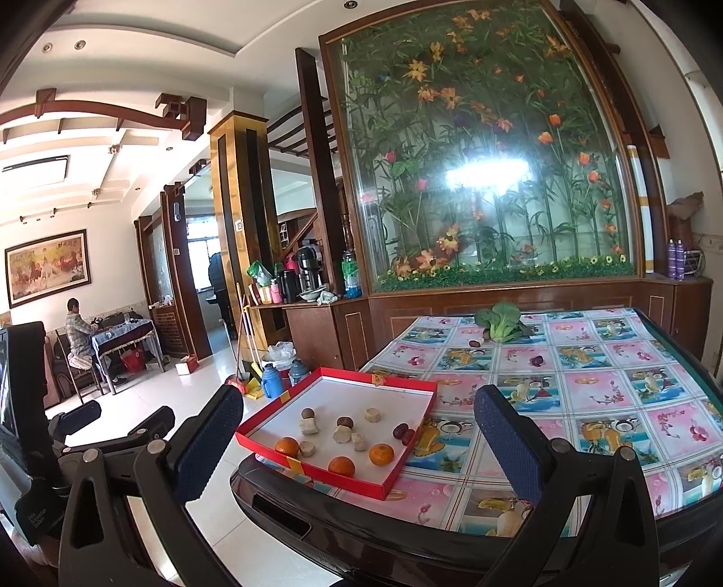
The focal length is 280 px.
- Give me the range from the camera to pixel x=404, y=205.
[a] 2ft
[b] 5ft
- b
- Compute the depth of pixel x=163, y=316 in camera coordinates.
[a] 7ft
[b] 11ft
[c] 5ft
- b
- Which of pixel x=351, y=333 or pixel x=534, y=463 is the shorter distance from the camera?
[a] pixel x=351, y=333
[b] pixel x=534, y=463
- b
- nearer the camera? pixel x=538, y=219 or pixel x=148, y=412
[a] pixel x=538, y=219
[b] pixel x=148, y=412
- a
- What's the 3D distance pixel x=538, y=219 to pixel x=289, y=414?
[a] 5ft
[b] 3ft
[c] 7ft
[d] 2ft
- a
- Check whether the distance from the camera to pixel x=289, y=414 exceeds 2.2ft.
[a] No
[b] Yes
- a
